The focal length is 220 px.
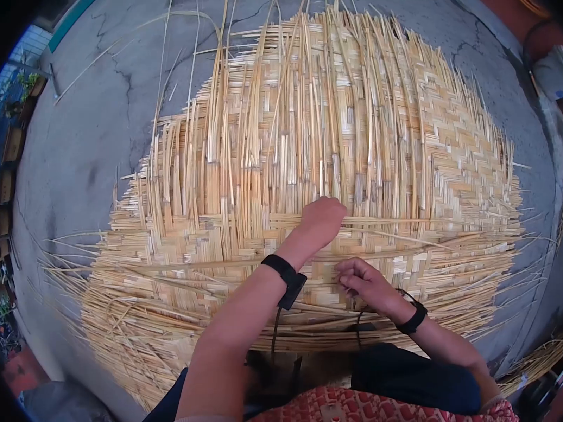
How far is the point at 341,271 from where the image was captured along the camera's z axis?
0.413 metres

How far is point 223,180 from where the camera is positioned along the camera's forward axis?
47.5 centimetres

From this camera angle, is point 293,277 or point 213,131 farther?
point 213,131

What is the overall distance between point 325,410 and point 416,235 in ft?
1.460

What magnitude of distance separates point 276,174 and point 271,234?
134 mm

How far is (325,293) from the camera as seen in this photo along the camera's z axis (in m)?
0.493

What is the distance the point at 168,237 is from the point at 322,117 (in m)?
0.477

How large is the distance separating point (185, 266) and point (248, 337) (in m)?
0.306

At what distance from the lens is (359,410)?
15.7cm

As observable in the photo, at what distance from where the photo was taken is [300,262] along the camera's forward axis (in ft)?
1.055

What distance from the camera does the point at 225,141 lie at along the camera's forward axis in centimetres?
46.4

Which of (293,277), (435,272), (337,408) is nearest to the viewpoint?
(337,408)

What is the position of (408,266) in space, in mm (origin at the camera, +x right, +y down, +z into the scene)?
(326, 140, 473)

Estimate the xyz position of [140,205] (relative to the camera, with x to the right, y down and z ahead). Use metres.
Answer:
(-0.371, -0.020, 0.480)

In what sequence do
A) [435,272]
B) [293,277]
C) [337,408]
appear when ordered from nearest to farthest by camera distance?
[337,408] < [293,277] < [435,272]

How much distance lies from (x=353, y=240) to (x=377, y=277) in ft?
0.470

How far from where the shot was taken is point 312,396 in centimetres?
21.0

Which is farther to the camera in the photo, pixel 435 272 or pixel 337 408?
pixel 435 272

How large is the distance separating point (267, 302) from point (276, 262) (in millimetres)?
74

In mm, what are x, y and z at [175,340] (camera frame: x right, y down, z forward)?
(-337, 393, 520)

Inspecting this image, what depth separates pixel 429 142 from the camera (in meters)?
0.457

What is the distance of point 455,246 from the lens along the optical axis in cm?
46.3
